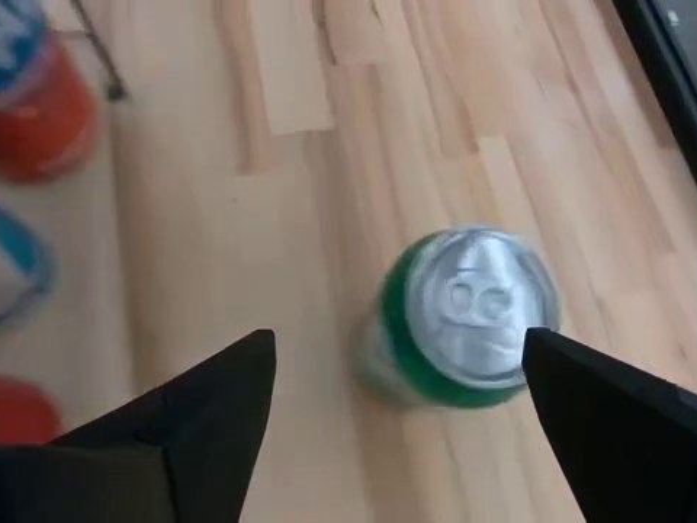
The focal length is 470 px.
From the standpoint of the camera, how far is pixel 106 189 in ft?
0.788

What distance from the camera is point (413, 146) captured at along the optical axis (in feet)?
1.040

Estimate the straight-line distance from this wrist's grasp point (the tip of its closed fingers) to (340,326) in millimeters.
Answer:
165

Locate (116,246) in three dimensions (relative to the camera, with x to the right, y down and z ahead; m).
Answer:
(-0.115, -0.008, 0.237)

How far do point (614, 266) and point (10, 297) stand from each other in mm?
331

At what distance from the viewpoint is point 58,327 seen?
8.40 inches

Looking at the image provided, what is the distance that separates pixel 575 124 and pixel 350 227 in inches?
7.38

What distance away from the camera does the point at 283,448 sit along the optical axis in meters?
0.247

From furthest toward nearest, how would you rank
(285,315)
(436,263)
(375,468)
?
(285,315)
(375,468)
(436,263)

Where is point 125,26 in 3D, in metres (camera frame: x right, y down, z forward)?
(-0.153, -0.161, 0.325)

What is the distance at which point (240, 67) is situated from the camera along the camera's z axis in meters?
0.324

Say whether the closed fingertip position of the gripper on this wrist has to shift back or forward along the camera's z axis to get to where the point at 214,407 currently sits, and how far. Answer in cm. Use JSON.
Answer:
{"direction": "back", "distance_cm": 3.6}

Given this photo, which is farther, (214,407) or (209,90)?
(209,90)

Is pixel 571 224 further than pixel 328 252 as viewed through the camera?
Yes

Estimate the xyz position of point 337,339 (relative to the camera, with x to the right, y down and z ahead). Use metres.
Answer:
(-0.006, 0.044, 0.269)

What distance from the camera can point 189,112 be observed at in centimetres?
30.8

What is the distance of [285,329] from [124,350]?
0.276 ft

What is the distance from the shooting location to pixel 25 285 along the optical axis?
0.198 m

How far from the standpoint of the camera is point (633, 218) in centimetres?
31.6

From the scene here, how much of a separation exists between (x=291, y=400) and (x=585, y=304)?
7.49 inches

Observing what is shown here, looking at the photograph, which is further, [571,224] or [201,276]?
[571,224]

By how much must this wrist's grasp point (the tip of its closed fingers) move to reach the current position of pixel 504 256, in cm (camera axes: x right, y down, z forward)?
(4.0, -2.1, 5.0)

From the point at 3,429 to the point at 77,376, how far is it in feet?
0.165

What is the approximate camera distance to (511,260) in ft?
0.522

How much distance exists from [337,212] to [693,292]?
240mm

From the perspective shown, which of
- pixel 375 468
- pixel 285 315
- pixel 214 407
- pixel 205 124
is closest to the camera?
pixel 214 407

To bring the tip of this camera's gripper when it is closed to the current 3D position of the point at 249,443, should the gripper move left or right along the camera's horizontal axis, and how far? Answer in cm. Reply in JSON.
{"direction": "left", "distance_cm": 3.2}
